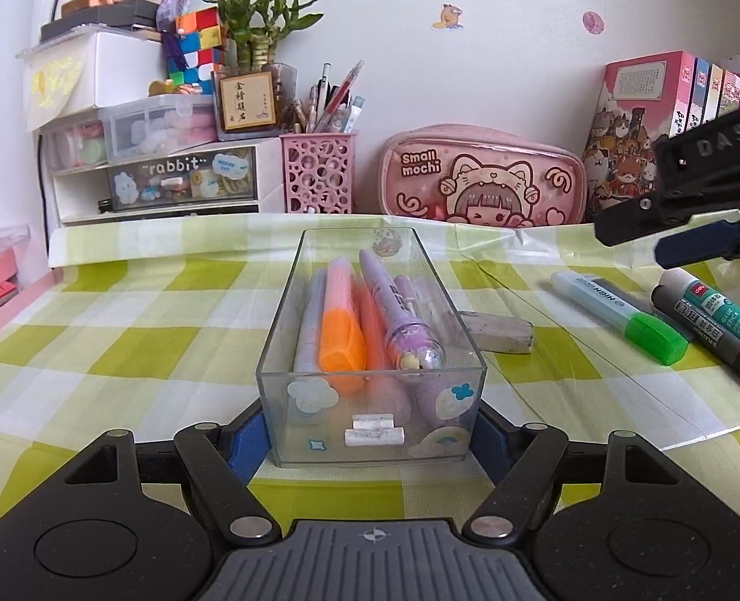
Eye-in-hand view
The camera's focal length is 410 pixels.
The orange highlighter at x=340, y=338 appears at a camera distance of 18.0 centimeters.
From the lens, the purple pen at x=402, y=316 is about 17.7 centimeters away.
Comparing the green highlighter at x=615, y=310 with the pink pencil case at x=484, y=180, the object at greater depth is the pink pencil case.
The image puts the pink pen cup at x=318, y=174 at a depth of 40.4 centimeters.
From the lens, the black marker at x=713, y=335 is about 19.7 centimeters away.
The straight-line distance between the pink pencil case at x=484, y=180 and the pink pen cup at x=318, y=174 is 16.8 centimeters.
